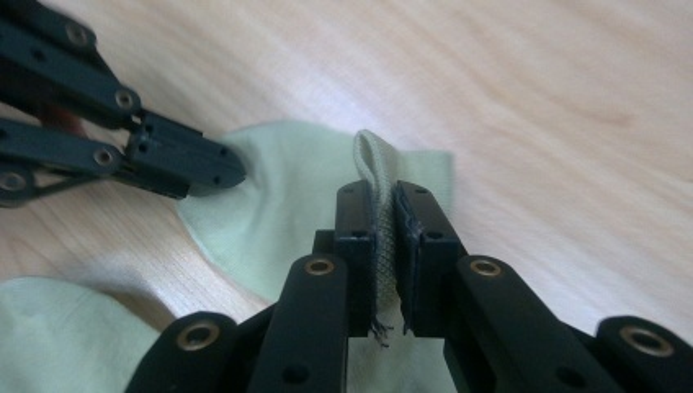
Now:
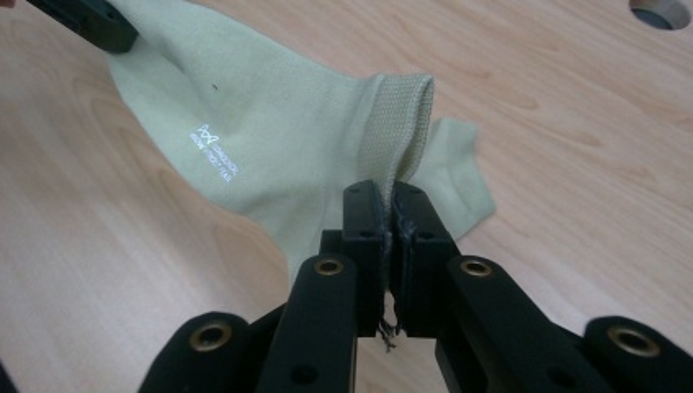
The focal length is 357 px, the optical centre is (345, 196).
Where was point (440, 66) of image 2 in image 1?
[544, 104]
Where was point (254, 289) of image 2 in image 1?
out of view
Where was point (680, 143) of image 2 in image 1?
out of view
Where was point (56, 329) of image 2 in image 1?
out of view
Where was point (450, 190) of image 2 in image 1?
hidden
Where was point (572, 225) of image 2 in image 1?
out of view
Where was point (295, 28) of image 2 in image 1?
[299, 38]
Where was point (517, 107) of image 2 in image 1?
[682, 180]
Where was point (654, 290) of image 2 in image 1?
out of view
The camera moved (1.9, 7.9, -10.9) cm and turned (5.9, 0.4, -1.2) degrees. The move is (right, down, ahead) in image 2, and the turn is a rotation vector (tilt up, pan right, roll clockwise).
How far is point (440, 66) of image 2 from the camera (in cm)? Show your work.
In image 1: (544, 104)
Lens distortion: small
Without the rotation = (544, 104) rotated by (-5.9, -0.4, 1.2) degrees = (538, 147)
Shift in x = 538 - 440 = 98 px
Pixels from centre = 538 - 345 = 193 px
Depth = (focal length * move right - pixels from centre * move ahead) / shift = (357 * 1.9 - 193 * (-10.9)) / 98 = (678.3 - (-2103.7)) / 98 = 2782 / 98 = 28.4 cm
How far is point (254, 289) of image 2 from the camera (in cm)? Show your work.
In image 1: out of view, so can't triangulate
Estimated depth ≈ 20.6 cm
